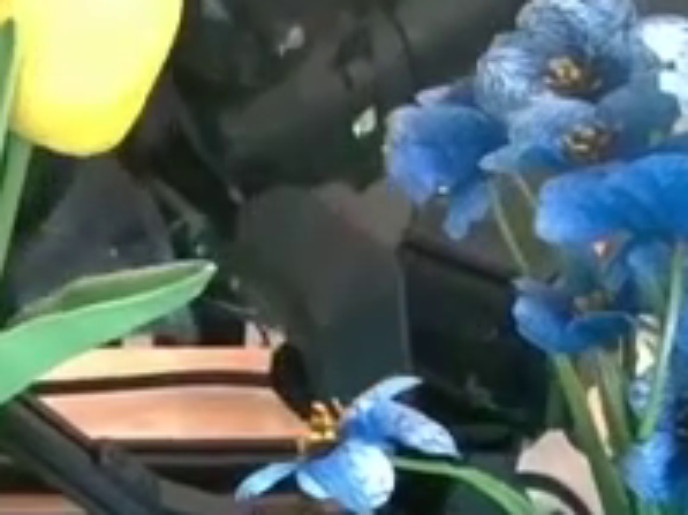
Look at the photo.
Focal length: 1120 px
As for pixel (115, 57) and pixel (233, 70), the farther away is pixel (233, 70).
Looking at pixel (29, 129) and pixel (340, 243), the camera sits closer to pixel (29, 129).
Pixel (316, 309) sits 26.3 cm from the camera.
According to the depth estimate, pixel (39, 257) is 28.8 cm from the camera.
